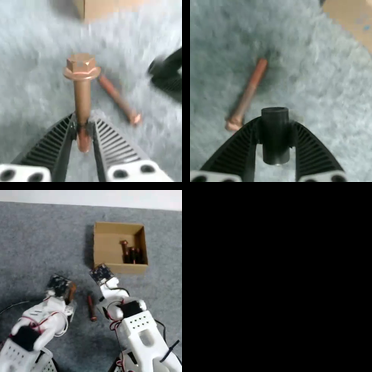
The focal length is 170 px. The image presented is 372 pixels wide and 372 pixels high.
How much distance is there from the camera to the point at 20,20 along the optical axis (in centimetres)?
23.9

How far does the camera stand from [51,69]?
0.734ft

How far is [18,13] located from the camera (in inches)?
9.54

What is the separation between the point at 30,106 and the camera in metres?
0.210

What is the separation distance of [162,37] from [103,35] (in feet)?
0.270

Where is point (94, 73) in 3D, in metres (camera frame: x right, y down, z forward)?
(0.002, -0.010, 0.096)

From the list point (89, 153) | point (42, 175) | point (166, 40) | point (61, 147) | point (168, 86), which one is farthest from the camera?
point (166, 40)

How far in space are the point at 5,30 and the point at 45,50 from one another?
6.3 centimetres

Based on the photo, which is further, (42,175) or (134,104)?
(134,104)

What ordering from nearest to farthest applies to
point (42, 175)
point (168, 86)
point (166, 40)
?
1. point (42, 175)
2. point (168, 86)
3. point (166, 40)

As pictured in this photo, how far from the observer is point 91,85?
22.0 centimetres

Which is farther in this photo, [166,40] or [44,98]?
[166,40]

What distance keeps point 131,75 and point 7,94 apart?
16.0cm

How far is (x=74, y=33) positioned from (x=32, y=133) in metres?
0.142

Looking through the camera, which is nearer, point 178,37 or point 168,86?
point 168,86

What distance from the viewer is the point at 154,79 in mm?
163

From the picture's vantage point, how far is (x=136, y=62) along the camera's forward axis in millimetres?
231

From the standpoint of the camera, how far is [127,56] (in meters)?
0.232

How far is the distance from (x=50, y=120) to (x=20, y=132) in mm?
37

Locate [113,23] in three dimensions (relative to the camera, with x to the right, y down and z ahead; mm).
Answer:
(32, -96, 244)

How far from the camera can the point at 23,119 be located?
0.206 m

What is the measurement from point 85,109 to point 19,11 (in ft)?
0.684

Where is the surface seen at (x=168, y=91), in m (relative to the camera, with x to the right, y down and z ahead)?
(0.066, 0.000, 0.148)
